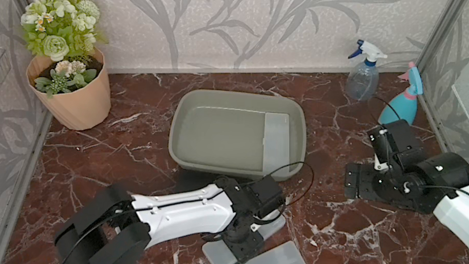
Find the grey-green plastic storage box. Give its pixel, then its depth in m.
(220, 132), 1.114 m
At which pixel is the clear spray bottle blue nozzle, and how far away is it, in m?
(362, 81), 1.167 m
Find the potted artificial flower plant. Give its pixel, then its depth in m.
(71, 76), 0.958 m
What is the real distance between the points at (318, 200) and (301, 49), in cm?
49.1
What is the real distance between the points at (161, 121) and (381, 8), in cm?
72.3
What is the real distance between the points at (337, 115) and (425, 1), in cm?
40.5
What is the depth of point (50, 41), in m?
0.897
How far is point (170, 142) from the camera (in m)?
0.992
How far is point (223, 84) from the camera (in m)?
1.204
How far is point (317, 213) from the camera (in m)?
0.935
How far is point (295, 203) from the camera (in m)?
0.947
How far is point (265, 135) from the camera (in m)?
1.052
